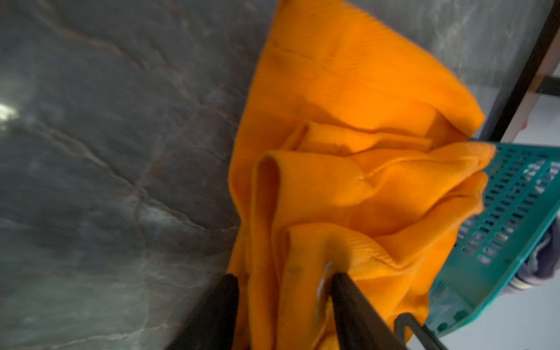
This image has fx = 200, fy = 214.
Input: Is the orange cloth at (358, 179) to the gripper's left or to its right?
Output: right
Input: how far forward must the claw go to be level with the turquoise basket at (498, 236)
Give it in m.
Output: 0.096 metres
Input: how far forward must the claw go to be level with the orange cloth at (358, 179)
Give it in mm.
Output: 20 millimetres
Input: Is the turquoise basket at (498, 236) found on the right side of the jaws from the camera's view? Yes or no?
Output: yes
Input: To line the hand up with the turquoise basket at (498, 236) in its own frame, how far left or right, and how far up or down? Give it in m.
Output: right: 0.235 metres / down: 0.064 metres
